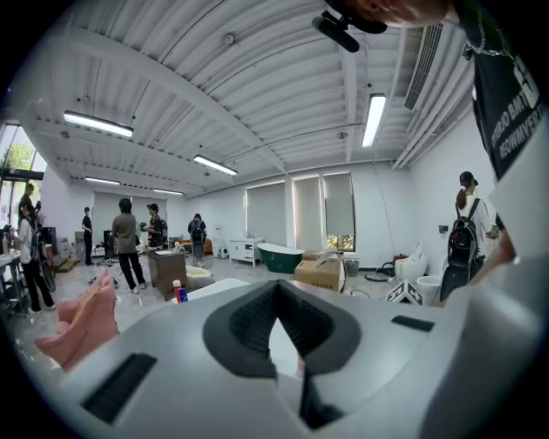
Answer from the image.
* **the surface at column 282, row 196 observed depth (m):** 3.93
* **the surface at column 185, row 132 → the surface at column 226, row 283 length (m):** 2.62
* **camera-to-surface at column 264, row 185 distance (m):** 4.24
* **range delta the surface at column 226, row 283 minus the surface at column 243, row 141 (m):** -1.03
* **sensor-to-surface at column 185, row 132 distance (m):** 1.83
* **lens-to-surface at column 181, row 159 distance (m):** 2.71
